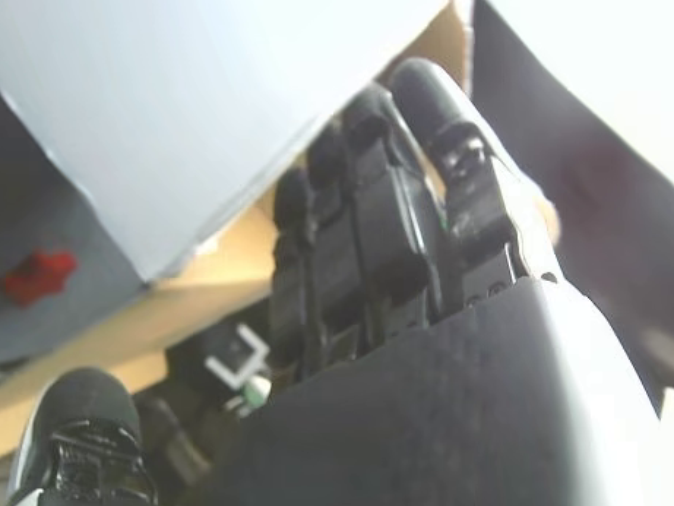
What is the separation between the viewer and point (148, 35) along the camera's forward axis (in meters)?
0.162

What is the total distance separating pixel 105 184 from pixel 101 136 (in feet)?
0.055

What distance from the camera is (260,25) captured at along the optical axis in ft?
0.494

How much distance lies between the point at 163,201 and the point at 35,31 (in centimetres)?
8.3

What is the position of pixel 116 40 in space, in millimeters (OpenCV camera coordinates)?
(-75, -73, 165)

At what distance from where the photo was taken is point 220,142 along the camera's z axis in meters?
0.155

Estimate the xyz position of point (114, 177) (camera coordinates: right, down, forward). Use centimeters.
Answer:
(-7.7, -2.6, 16.6)

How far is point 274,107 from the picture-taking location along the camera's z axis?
14.9 cm

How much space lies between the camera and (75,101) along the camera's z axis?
170 mm

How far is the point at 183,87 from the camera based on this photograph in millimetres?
158

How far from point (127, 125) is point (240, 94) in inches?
1.69

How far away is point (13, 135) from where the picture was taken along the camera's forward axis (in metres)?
0.285

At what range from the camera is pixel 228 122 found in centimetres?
15.4

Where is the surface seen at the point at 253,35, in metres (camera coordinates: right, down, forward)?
(-0.026, -0.067, 0.151)

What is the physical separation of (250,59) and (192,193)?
0.151 feet

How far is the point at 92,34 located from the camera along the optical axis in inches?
6.61

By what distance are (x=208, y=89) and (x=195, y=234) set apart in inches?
1.83
